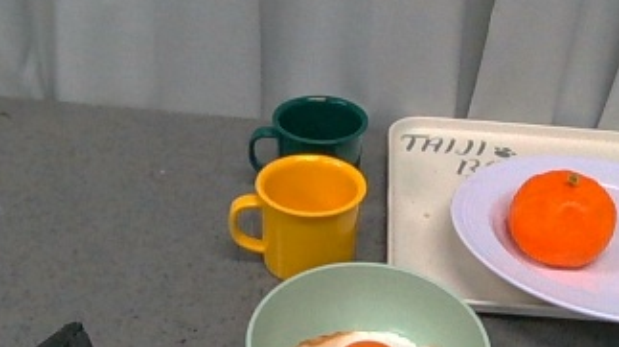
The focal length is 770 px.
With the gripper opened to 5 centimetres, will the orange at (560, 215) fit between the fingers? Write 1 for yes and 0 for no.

0

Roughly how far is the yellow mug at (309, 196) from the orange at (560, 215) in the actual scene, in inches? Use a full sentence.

The distance from the yellow mug at (309, 196) to the orange at (560, 215) is 7.1 inches.

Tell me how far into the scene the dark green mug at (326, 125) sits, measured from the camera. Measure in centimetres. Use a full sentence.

In this image, the depth of the dark green mug at (326, 125) is roughly 64.1 centimetres.

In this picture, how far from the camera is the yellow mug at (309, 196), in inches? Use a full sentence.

The yellow mug at (309, 196) sits 22.1 inches from the camera.

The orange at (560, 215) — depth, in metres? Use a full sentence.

The camera is separated from the orange at (560, 215) by 0.539 metres.

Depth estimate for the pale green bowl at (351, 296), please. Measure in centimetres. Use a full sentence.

The depth of the pale green bowl at (351, 296) is 47.7 centimetres.

